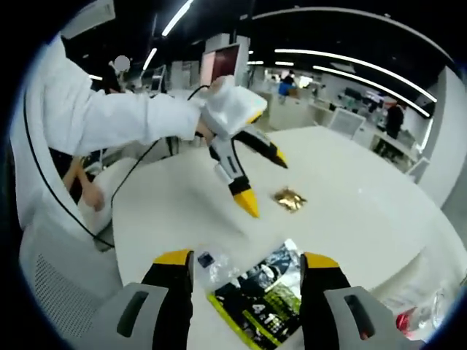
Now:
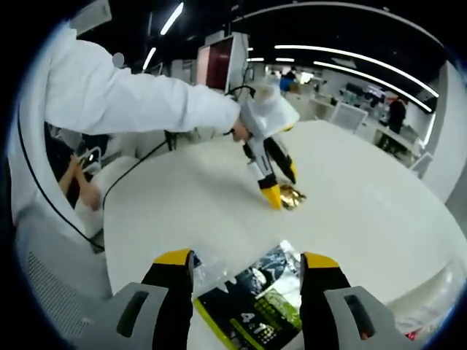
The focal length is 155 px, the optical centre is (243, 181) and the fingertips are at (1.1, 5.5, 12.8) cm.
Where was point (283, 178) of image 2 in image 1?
[285, 183]
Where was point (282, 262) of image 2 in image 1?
[287, 259]
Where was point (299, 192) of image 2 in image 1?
[300, 196]
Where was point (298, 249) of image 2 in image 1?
[300, 248]
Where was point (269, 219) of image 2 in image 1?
[273, 220]
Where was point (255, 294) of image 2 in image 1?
[264, 288]
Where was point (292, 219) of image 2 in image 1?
[294, 220]
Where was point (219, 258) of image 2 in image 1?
[230, 256]
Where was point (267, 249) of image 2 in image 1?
[273, 248]
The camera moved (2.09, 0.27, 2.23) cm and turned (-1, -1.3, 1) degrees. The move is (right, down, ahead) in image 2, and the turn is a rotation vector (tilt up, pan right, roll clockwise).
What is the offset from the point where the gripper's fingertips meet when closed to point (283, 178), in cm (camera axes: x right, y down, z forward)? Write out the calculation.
Match in image 1: (285, 183)
Lens distortion: small
Without the rotation = (285, 183) rotated by (1, 1.3, -1) degrees = (289, 180)
Shift in x = 289 − 283 = 6 px, too small to triangulate
Estimated depth ≈ 35.2 cm
Right of the camera ≈ 9.4 cm
Down from the camera ≈ -0.8 cm
Offset = (right, down, depth) − fingertips = (9.4, -0.8, 35.2) − (1.1, 5.5, 12.8) = (8.3, -6.3, 22.4) cm
Between the fingers? no
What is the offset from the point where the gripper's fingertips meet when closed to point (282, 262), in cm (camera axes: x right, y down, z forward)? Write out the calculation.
Match in image 1: (287, 259)
Lens distortion: too large to triangulate
Estimated depth ≈ 19.2 cm
Right of the camera ≈ 5.6 cm
Down from the camera ≈ 11.4 cm
Offset = (right, down, depth) − fingertips = (5.6, 11.4, 19.2) − (1.1, 5.5, 12.8) = (4.5, 5.9, 6.4) cm
Between the fingers? no
